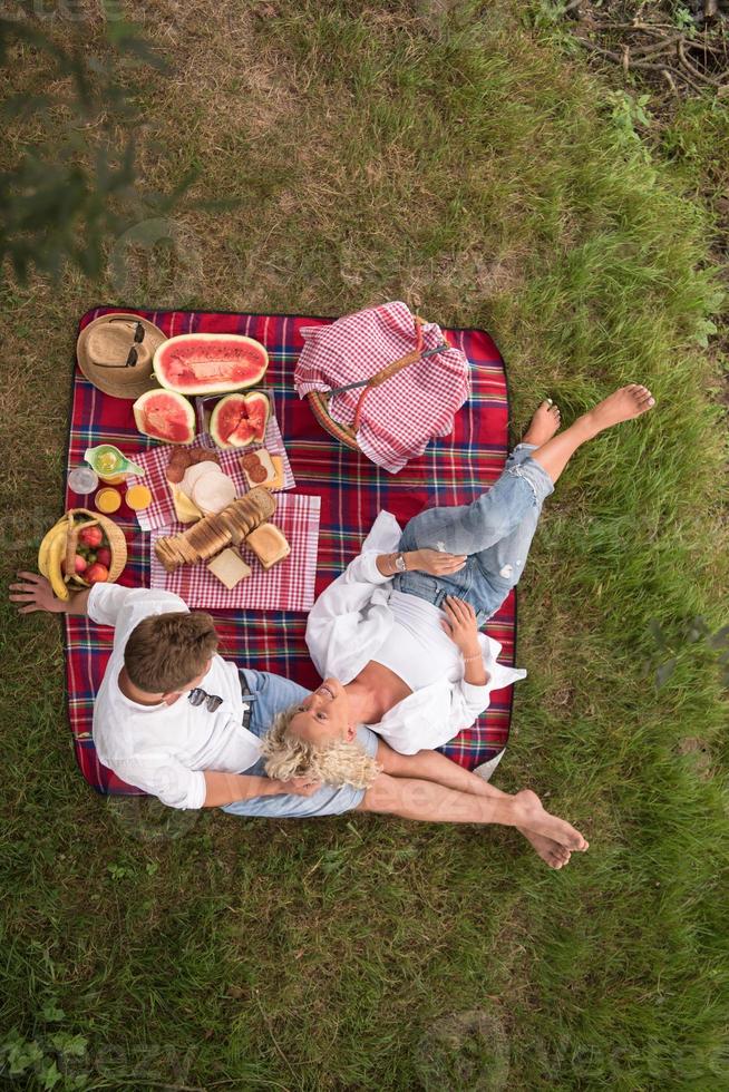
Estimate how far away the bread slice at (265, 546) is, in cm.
418.0
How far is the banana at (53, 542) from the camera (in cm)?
404.3
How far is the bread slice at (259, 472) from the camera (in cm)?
427.7
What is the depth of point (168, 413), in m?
4.18
